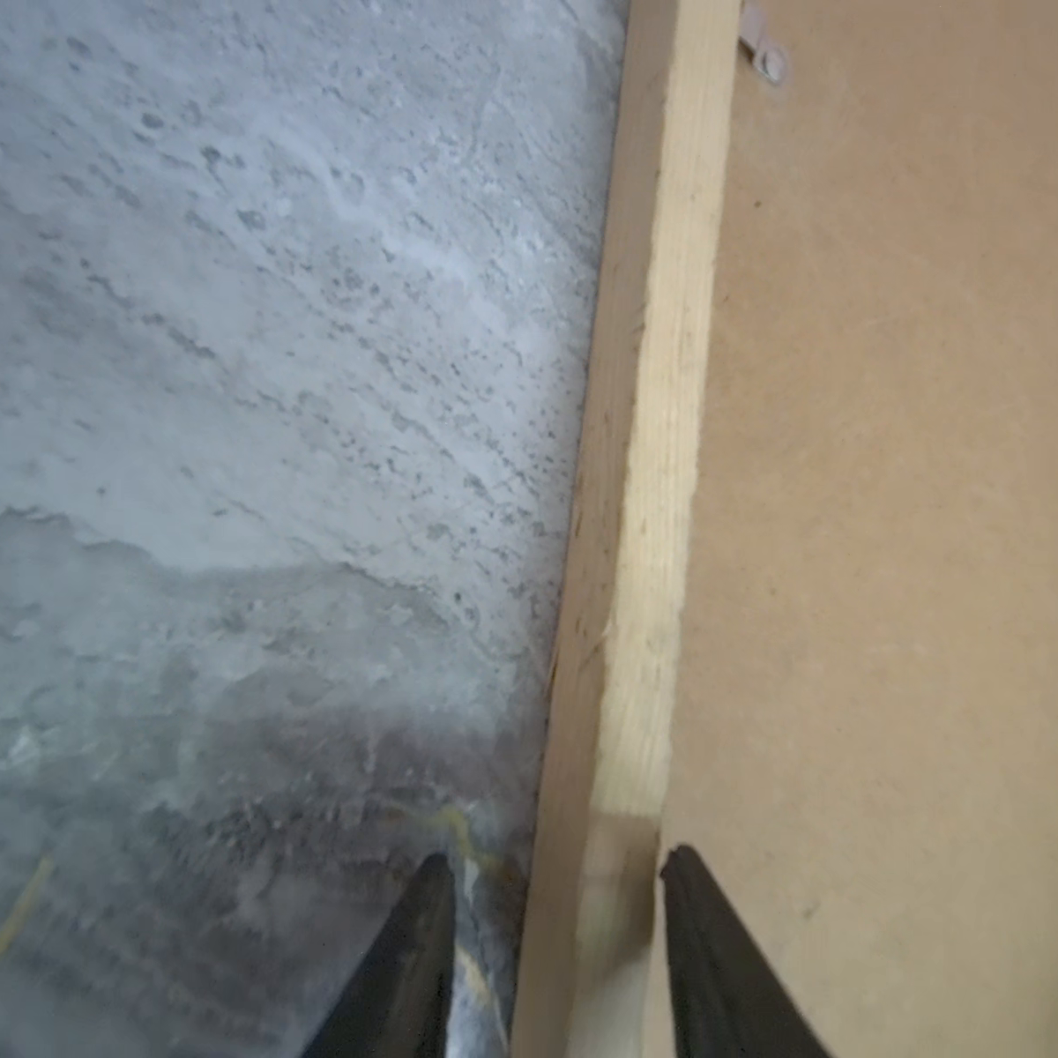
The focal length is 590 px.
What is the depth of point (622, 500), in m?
0.10
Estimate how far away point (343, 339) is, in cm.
10.0
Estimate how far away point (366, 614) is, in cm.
10.0
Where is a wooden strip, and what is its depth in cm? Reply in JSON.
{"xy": [625, 567], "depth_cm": 9.5}
